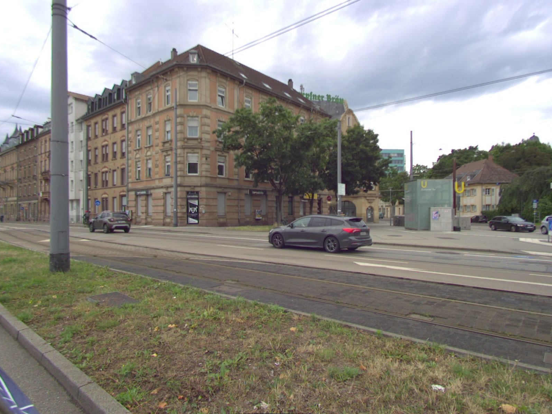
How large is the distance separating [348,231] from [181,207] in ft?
77.4

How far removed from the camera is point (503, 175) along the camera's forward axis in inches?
2769

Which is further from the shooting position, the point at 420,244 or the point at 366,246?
the point at 420,244

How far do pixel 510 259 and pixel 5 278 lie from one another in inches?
561

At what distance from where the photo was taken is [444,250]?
14583 millimetres

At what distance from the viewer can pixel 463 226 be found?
107 feet

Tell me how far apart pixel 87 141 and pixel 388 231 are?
4492cm

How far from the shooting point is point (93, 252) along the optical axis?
13.5 meters

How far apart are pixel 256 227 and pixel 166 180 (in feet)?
34.0

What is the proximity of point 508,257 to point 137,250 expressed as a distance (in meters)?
14.0

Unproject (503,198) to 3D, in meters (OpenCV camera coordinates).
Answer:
(39.64, -1.36, 60.56)

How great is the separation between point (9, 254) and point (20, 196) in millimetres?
71387

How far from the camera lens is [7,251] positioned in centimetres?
1248

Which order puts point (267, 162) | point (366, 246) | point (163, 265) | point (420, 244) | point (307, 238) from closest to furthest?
point (163, 265), point (366, 246), point (307, 238), point (420, 244), point (267, 162)

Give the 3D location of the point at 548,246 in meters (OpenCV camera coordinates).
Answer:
(12.37, 1.76, 15.81)

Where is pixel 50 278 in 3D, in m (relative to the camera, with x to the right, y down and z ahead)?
(-4.86, 1.49, 7.34)

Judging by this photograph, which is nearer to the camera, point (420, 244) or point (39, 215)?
point (420, 244)

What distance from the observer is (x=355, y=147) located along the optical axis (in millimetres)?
37899

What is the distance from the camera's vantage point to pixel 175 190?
32.3m

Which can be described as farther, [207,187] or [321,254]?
[207,187]

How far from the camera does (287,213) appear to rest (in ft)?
144

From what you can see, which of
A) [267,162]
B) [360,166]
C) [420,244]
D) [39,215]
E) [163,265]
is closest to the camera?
[163,265]

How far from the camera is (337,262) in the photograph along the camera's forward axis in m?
10.4
